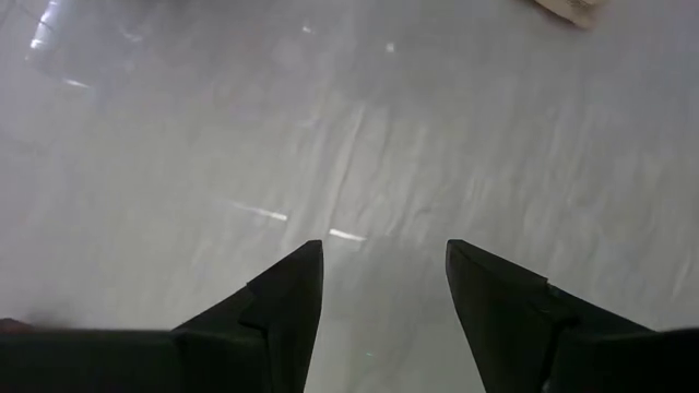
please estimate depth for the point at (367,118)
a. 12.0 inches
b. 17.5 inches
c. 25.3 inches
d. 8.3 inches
d
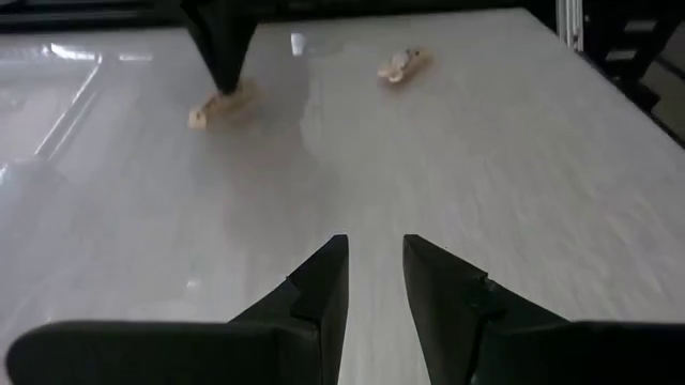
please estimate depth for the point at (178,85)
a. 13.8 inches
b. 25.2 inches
a
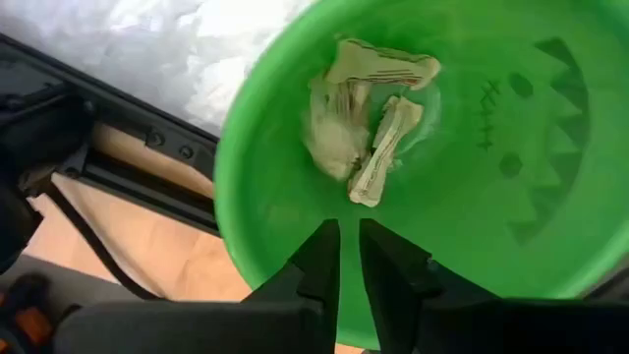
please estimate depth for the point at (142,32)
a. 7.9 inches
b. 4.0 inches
a
